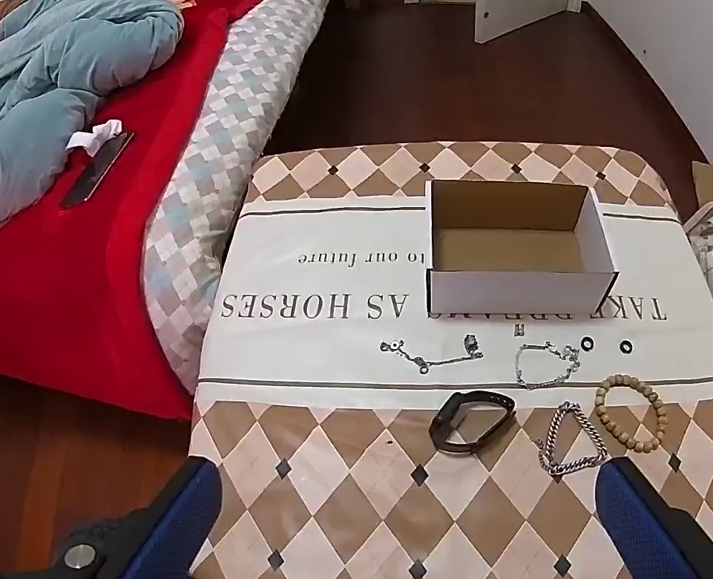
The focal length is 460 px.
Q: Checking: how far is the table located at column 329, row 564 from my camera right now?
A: Approx. 0.329 meters
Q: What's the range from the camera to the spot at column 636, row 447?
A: Approx. 0.337 meters
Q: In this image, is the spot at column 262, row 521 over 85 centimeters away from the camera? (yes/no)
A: No
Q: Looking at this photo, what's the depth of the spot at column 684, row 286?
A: Approx. 0.431 meters
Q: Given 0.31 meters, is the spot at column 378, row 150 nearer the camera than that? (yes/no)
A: No
